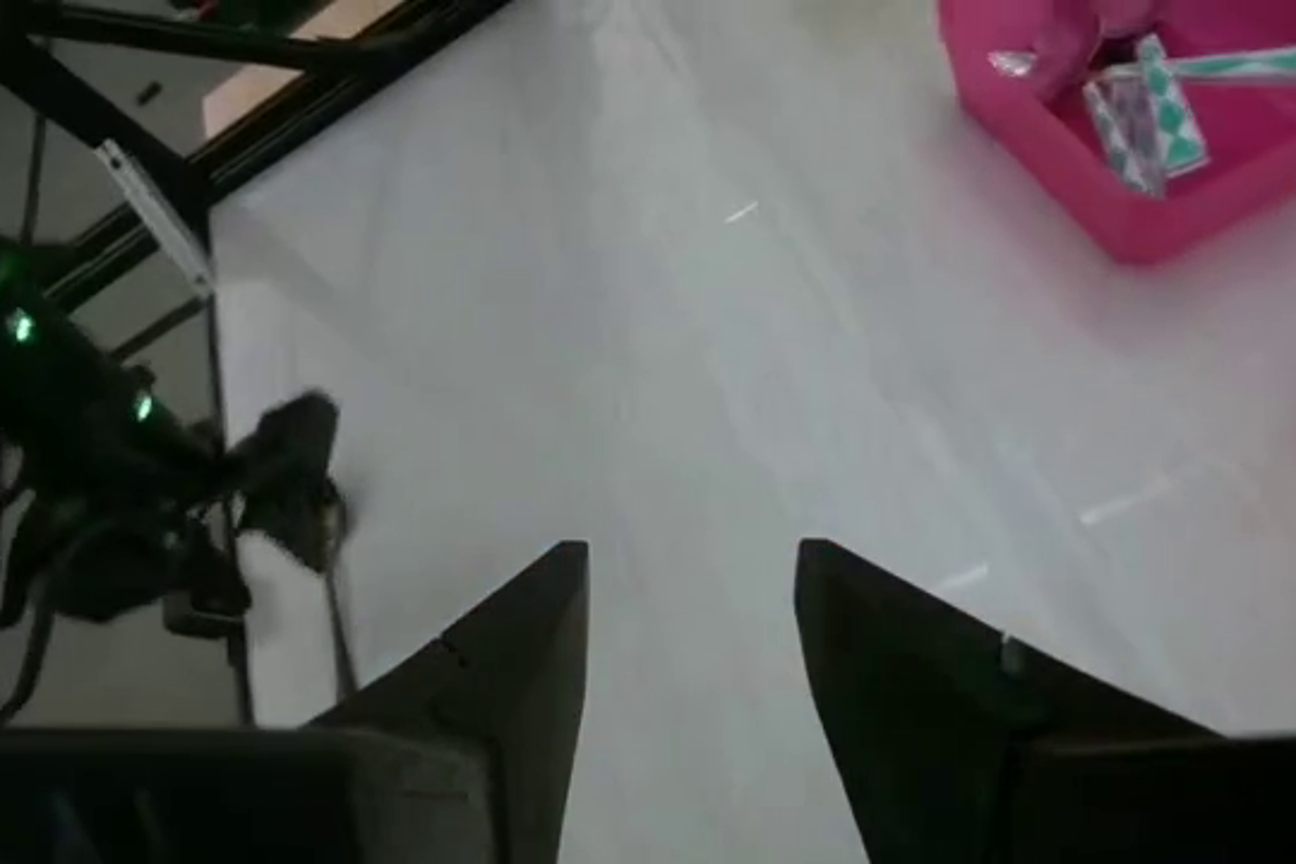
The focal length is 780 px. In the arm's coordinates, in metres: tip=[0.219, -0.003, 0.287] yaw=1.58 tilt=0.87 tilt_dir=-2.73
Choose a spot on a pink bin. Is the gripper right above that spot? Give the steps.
Pink bin: at (1280, 130)
Spot straight below the gripper: (909, 716)
Error right in the picture ≈ 0.202 m
Error up in the picture ≈ 0.248 m
Picture right, in the arm's axes = (cos(yaw), sin(yaw)) = (cos(1.58), sin(1.58)) = (-0.009, 1.000)
Picture up, in the arm's axes = (-sin(yaw), cos(yaw)) = (-1.000, -0.009)
Move = error right * picture right + error up * picture up = 0.202 * (-0.009, 1.000) + 0.248 * (-1.000, -0.009) = (-0.250, 0.200) m
Goal = tip + move = (0.219, -0.003) + (-0.250, 0.200) = (-0.031, 0.197) m
Length of the move = sqrt((-0.250)^2 + 0.200^2) = 0.320 m
Lined up (within 0.02 m)? 0.320 >= 0.02, so no
